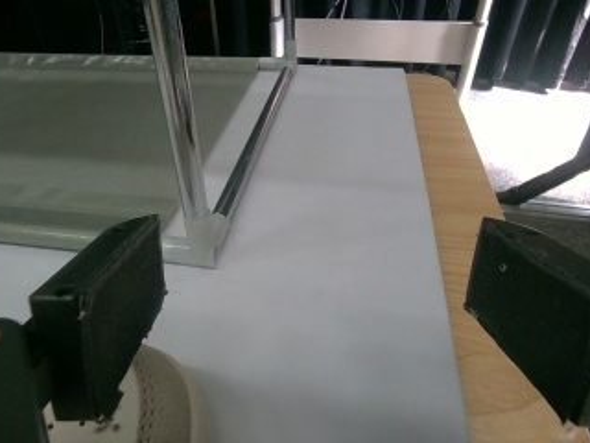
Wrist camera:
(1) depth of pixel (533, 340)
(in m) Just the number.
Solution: 0.079
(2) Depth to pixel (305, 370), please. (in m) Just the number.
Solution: 0.141
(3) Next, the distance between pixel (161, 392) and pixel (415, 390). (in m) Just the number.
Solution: 0.083
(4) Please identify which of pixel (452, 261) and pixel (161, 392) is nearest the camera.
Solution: pixel (161, 392)
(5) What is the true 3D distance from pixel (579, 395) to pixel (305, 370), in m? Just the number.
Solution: 0.087
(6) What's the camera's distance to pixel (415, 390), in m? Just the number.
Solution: 0.136
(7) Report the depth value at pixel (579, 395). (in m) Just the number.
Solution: 0.070
